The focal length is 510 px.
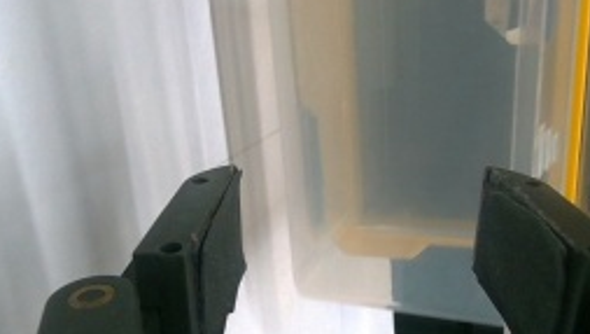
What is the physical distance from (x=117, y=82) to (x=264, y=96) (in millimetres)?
83

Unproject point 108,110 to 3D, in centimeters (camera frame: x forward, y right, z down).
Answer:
(12.3, -4.4, -1.3)

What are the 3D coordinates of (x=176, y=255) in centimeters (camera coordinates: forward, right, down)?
(7.2, -1.7, 1.3)

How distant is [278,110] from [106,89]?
0.308ft

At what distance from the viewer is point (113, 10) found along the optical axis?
12.4 centimetres

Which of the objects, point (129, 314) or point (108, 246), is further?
point (108, 246)

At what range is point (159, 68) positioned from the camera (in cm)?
14.1

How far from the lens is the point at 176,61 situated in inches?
5.82

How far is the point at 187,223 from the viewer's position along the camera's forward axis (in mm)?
81

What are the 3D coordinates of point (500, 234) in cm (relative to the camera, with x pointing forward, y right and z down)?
(9.6, 4.0, 1.3)

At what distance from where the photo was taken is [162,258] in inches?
2.83

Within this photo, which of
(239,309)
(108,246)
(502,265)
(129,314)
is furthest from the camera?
(239,309)

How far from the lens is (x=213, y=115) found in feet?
0.548

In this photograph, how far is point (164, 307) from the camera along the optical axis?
0.073m

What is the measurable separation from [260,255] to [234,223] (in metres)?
0.104

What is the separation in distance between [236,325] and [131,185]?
7.8 cm

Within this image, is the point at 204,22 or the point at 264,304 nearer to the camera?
the point at 204,22

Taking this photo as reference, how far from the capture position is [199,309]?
0.250 ft

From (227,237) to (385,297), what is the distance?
0.271ft

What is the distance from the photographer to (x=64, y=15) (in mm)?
110

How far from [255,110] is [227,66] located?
0.083 feet

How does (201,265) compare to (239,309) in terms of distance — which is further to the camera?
(239,309)

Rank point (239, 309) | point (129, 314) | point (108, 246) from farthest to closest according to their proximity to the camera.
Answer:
point (239, 309) → point (108, 246) → point (129, 314)
